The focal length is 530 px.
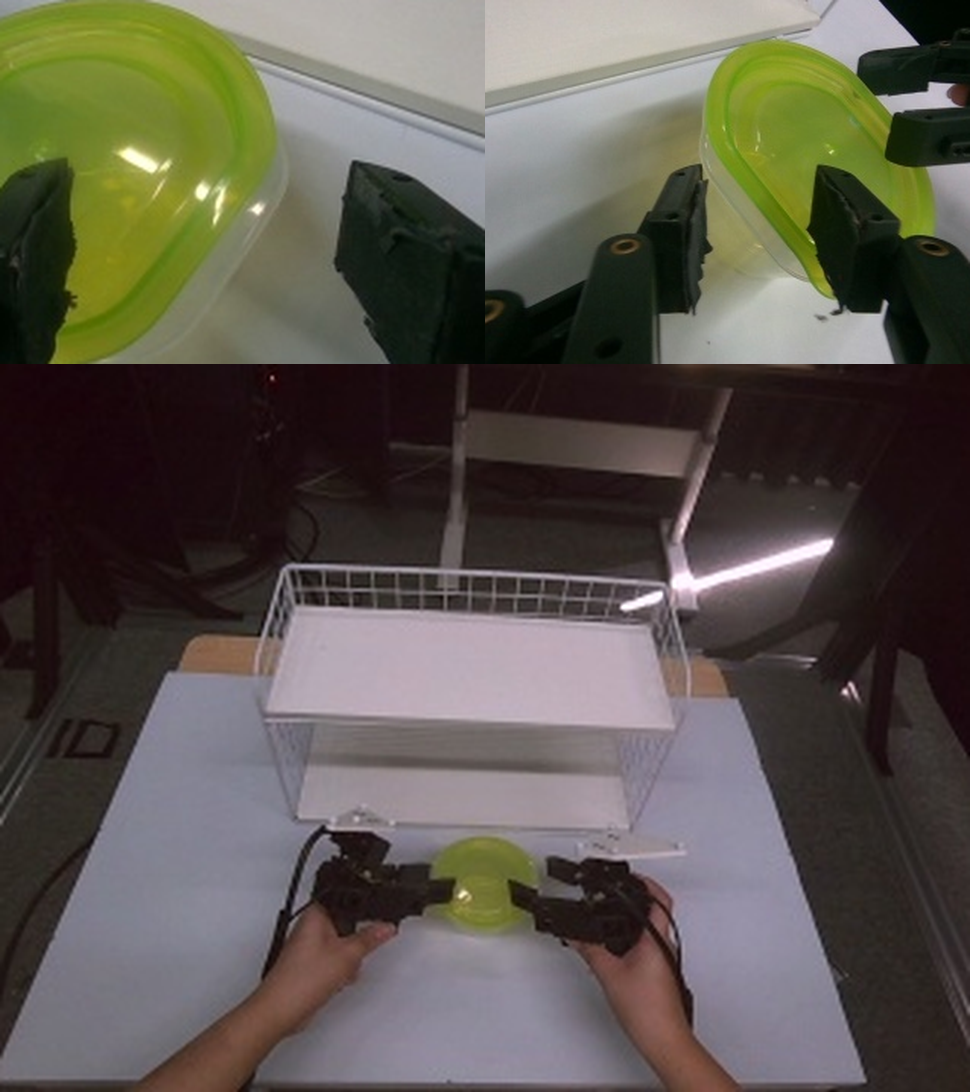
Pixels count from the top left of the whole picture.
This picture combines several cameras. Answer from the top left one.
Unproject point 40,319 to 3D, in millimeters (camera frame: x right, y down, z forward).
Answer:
(-30, 20, 74)

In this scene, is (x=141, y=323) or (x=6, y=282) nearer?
(x=6, y=282)

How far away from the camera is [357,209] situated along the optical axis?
0.342 feet

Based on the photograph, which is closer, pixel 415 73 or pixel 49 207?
pixel 49 207

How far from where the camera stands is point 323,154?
0.184 meters

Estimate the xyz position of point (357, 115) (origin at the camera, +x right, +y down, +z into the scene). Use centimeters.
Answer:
(3.9, -2.3, 19.2)

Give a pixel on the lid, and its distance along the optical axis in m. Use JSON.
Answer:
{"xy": [112, 129], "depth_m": 0.122}

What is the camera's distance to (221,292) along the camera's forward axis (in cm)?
16.0

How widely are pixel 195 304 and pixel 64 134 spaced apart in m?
0.064

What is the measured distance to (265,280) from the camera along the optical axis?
16.2cm

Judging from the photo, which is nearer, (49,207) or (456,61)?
(49,207)

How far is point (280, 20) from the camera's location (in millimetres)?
204

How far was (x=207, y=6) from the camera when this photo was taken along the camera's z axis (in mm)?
214

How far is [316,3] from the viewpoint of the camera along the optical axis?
206 millimetres

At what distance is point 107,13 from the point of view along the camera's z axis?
0.138m

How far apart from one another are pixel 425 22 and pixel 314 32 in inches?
1.46

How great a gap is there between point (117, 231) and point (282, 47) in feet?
0.394

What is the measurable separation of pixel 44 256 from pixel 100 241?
0.023 meters
